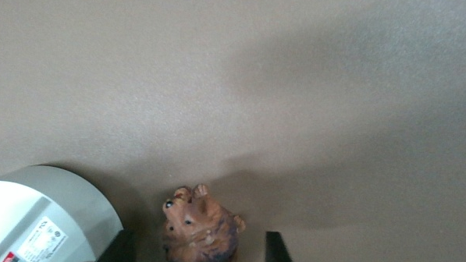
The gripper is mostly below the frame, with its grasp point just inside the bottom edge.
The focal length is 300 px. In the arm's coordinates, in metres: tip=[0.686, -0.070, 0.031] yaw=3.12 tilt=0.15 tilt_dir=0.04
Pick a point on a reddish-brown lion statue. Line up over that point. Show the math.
Reddish-brown lion statue: pixel (200, 235)
Spot straight below the gripper: (199, 256)
Error right in the image ≈ 0.009 m
Error up in the image ≈ 0.027 m
Image right, in the arm's axes = (cos(yaw), sin(yaw)) = (cos(3.12), sin(3.12)) = (-1.000, 0.022)
Image up, in the arm's axes = (-sin(yaw), cos(yaw)) = (-0.022, -1.000)
Move = error right × image right + error up × image up = 0.009 × (-1.000, 0.022) + 0.027 × (-0.022, -1.000) = (-0.010, -0.027) m
Target = tip + move = (0.686, -0.070) + (-0.010, -0.027) = (0.676, -0.097) m
Distance to move = √((-0.010)² + (-0.027)²) = 0.029 m
Lined up already (within 0.02 m)? 0.029 ≥ 0.02, so no
